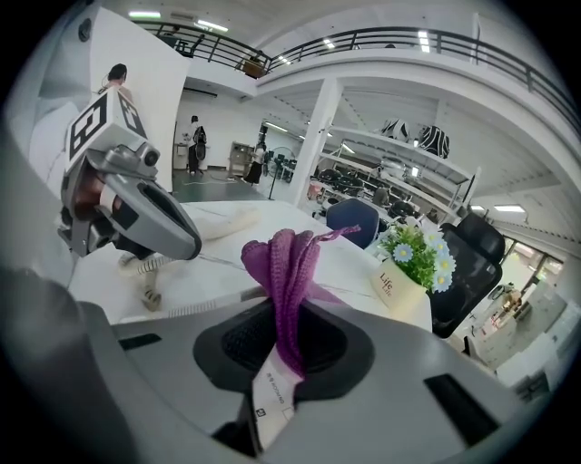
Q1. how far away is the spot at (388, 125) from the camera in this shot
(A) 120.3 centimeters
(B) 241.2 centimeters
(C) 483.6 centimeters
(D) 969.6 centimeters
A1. (A) 120.3 centimeters

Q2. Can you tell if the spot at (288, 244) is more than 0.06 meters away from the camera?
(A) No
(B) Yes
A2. (B) Yes

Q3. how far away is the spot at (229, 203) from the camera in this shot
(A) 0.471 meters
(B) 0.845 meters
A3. (A) 0.471 meters

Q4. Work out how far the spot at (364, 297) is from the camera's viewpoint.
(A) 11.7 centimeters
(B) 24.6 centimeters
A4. (B) 24.6 centimeters

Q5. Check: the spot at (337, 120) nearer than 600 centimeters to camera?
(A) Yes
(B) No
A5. (A) Yes

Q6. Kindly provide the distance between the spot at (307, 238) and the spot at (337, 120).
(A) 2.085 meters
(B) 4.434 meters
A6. (B) 4.434 meters

